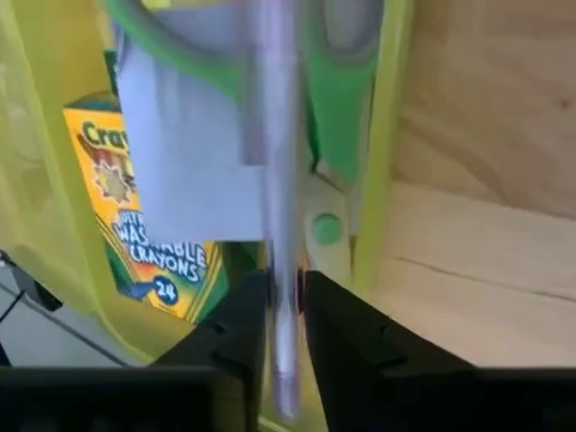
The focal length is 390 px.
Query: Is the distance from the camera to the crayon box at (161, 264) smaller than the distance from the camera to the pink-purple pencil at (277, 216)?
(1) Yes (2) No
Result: 2
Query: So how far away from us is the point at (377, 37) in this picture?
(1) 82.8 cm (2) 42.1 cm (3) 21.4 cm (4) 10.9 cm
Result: 4
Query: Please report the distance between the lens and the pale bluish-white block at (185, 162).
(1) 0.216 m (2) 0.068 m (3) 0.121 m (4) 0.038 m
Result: 3
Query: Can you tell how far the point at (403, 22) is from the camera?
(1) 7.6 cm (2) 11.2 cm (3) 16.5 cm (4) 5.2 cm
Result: 2
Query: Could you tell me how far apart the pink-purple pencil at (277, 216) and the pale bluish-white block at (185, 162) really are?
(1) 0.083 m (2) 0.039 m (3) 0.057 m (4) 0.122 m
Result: 2
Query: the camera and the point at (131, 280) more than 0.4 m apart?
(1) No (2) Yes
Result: 1
